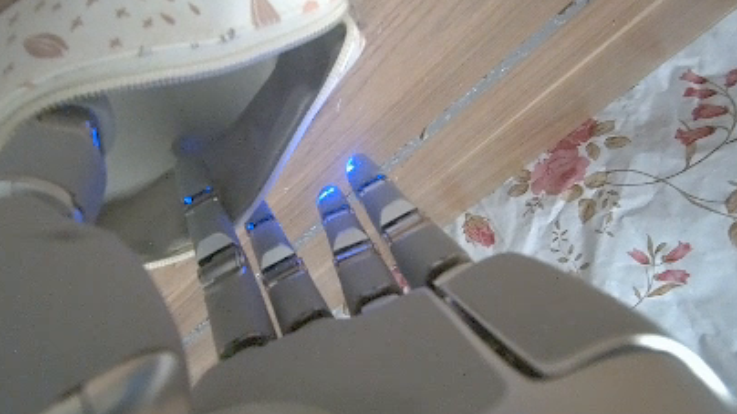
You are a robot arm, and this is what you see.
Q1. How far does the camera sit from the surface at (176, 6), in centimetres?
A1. 10.3 cm

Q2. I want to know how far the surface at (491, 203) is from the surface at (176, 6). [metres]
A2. 0.492 m

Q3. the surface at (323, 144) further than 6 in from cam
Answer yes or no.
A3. yes

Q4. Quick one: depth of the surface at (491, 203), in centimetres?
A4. 55.0 cm

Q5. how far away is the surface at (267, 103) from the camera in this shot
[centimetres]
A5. 15.5 cm

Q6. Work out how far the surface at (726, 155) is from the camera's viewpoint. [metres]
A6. 0.456 m

